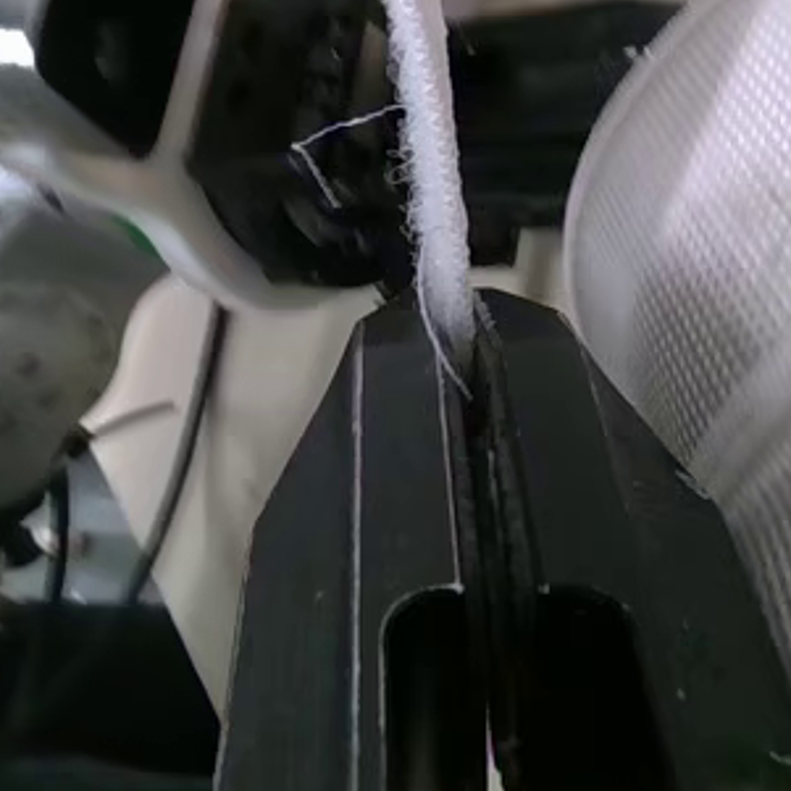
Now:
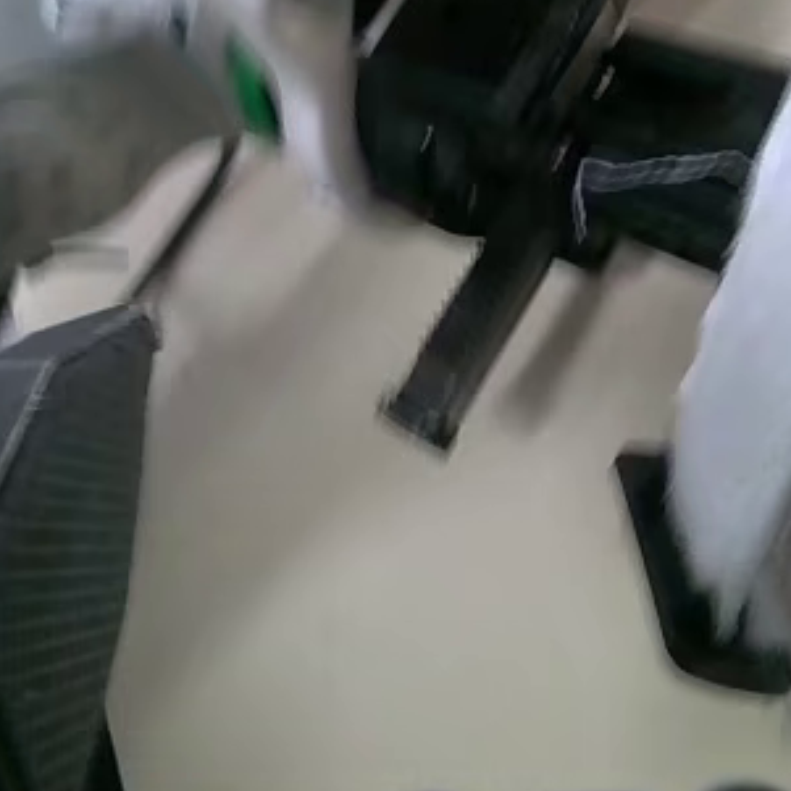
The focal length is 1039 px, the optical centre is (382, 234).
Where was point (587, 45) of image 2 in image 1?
[363, 70]
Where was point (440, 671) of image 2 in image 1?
hidden
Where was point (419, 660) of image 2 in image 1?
hidden
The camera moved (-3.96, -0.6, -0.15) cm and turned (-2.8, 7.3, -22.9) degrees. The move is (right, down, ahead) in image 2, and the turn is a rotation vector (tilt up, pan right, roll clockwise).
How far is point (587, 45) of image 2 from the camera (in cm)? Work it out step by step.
In image 1: (363, 70)
Lens distortion: small
Corrected for the turn = (363, 70) rotated by (2.8, -7.3, 22.9) degrees = (309, -3)
Shift in x = 309 - 587 = -278 px
Pixels from centre = 309 - 382 = -73 px
Depth = (focal length * move right - pixels from centre * move ahead) / shift = (1039 * (-3.96) - (-73) * (-0.15)) / (-278) = (-4114.44 - 10.95) / (-278) = -4125.39 / (-278) = 14.8 cm
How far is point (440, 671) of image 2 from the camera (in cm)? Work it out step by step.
In image 1: hidden, so can't triangulate
Depth by eye ~ 18.6 cm
